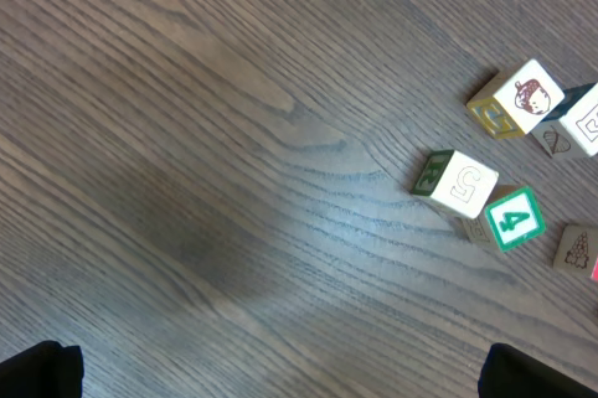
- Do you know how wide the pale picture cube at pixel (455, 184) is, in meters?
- 0.039 m
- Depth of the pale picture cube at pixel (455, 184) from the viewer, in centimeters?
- 22.5 cm
